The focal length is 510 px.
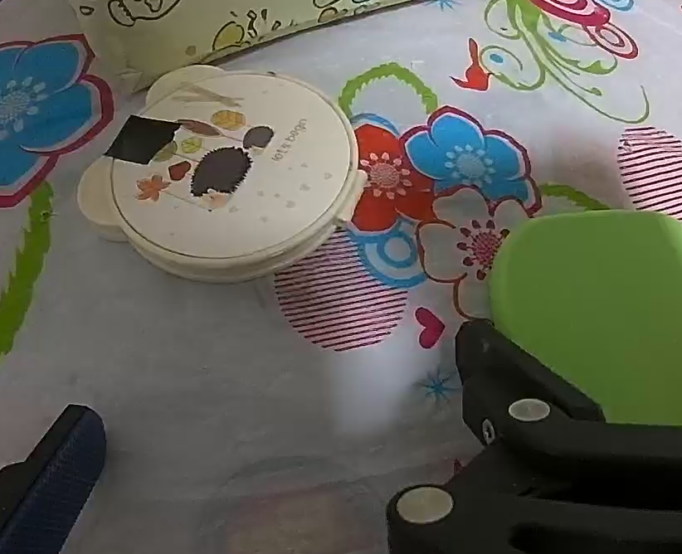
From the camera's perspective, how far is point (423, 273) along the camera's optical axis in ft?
0.450

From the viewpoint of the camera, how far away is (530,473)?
0.070 meters

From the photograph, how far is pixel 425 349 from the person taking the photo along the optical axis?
0.127 meters

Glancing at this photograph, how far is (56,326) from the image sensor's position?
0.400ft

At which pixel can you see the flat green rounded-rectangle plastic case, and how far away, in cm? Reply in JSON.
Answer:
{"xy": [621, 316], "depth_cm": 12.0}

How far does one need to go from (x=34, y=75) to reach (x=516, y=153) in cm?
18.6

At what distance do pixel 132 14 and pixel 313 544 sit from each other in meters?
0.152

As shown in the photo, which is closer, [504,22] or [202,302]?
[202,302]

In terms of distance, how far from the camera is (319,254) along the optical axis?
0.451ft

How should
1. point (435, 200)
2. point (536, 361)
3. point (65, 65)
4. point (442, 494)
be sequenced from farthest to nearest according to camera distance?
point (65, 65), point (435, 200), point (536, 361), point (442, 494)

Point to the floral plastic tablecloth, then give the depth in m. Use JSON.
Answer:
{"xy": [209, 519], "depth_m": 0.104}

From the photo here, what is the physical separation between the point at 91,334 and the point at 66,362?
10 millimetres

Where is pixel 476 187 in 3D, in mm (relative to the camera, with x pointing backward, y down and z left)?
(-151, -27, -42)

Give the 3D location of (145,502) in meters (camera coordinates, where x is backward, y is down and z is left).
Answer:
(-0.105, 0.053, 0.045)

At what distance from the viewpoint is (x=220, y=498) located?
4.21 inches

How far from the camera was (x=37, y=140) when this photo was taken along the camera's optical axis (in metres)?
0.151

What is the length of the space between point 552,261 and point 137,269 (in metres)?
0.114

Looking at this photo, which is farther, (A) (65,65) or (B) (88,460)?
(A) (65,65)

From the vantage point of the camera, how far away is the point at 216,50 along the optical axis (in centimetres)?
16.0
